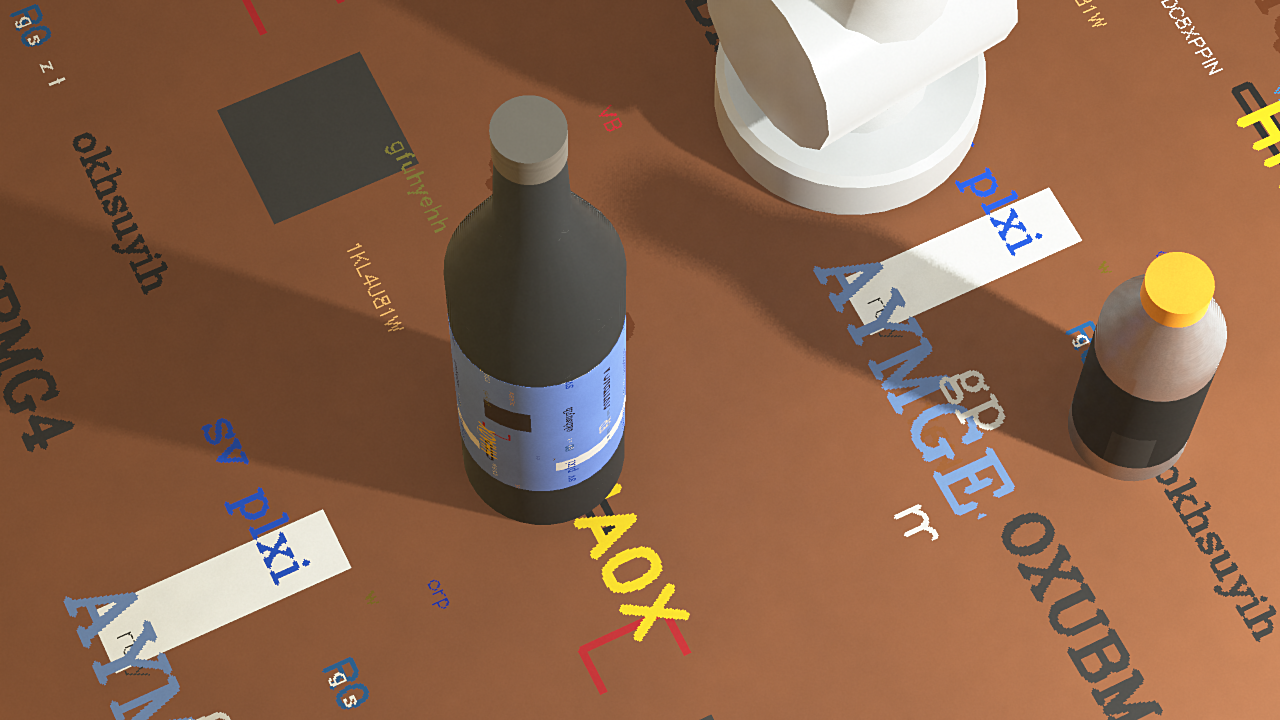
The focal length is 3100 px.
**Question:** Tell me how far into the scene the bottle at column 537, row 329 sits, measured from the camera.
**Answer:** 4.1 ft

**Question:** What depth does the camera see pixel column 783, row 156 at?
**Answer:** 4.9 ft

**Question:** Find the real distance, not the image one, between pixel column 135, row 20 and the bottle at column 537, row 329.
**Answer:** 1.3 ft

**Question:** what depth is pixel column 749, row 14 at
**Answer:** 4.7 ft

**Question:** Q: distance between pixel column 783, row 156 and pixel column 856, row 30?
**Answer:** 0.3 ft

**Question:** From the camera, how far is pixel column 954, row 37?
**Answer:** 4.7 ft

**Question:** What depth does the camera see pixel column 856, row 30 at?
**Answer:** 4.6 ft

